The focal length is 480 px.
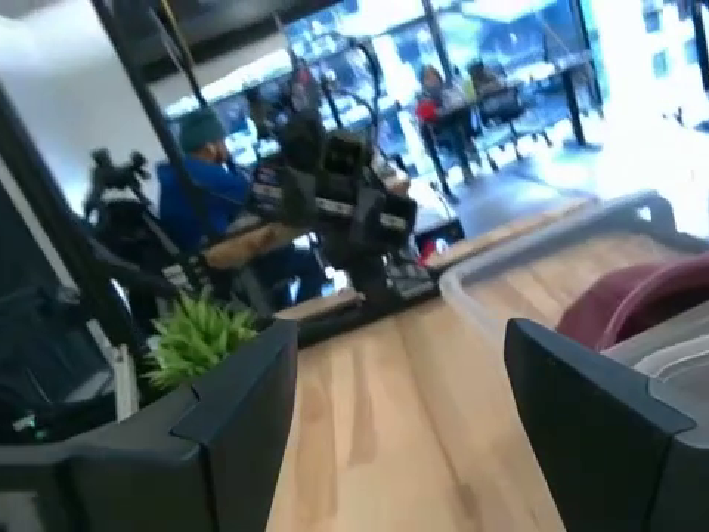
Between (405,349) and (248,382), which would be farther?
(405,349)

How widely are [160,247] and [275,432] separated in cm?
192.1

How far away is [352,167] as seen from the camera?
532mm

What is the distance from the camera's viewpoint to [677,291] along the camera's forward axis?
24.7 centimetres

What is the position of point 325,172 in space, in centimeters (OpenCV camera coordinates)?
(-3.1, -10.2, 52.2)

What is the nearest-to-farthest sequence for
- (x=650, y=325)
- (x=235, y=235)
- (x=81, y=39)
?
(x=650, y=325) < (x=235, y=235) < (x=81, y=39)

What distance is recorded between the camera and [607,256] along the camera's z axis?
2.016ft

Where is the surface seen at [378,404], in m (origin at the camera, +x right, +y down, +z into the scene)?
(0.027, 0.148, 0.516)

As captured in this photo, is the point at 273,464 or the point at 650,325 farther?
the point at 650,325

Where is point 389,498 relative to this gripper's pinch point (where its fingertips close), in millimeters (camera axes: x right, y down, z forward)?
(15, 172, 282)

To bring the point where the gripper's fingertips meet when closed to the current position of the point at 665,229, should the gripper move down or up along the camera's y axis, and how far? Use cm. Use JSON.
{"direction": "up", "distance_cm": 6.6}

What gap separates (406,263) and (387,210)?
8.15 inches

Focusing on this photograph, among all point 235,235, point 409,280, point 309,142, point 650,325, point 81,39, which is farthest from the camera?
point 81,39

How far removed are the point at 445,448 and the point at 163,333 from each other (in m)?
0.347

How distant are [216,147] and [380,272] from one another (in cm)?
152.1

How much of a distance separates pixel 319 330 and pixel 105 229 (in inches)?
56.63

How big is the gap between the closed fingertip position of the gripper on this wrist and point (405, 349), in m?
0.499

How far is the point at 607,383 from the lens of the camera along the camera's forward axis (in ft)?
0.238

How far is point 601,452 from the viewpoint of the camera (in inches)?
2.81

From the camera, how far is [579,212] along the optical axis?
738 millimetres

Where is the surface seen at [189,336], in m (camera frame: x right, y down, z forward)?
(-0.189, 0.081, 0.556)

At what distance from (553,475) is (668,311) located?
8.19 inches

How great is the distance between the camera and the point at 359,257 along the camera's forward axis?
2.243 ft

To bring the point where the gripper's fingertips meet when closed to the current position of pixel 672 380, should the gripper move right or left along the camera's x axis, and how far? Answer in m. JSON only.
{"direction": "right", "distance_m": 0.128}

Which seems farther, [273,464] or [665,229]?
[665,229]

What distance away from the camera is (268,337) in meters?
0.094

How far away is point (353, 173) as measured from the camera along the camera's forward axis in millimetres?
527
